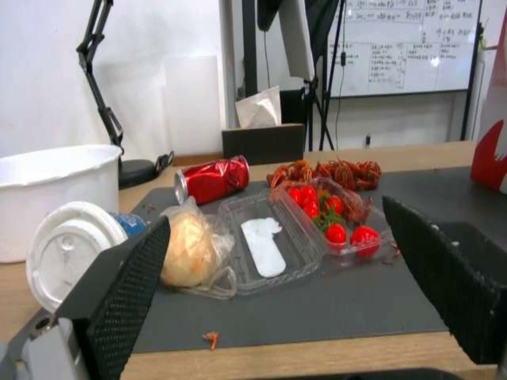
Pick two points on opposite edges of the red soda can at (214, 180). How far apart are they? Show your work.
Actual size ≈ 13.5 cm
Opposite edges: (184, 189), (249, 171)
Size in the image = √((249 − 184)² + (189 − 171)²) = 67 px
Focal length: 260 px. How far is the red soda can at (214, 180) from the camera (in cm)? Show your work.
Depth = focal length × actual size ÷ size in the image = 260 × 13.5 ÷ 67 = 52.4 cm
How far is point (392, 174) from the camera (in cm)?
57.4
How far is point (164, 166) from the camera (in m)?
0.739
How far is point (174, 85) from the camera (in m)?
0.726
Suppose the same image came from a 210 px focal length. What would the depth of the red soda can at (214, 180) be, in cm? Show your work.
Depth = focal length × actual size ÷ size in the image = 210 × 13.5 ÷ 67 = 42.3 cm
